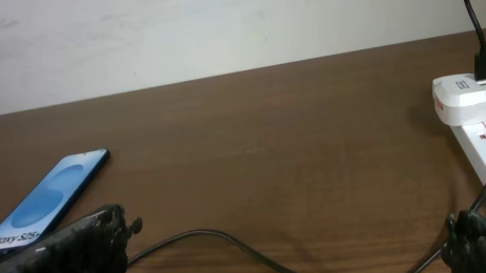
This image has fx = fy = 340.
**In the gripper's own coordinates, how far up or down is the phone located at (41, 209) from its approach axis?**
Move the gripper 8.1 inches down.

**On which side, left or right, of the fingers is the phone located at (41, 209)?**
Left, that's it.

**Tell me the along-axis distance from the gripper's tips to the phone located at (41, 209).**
That'd be 9.0 inches.

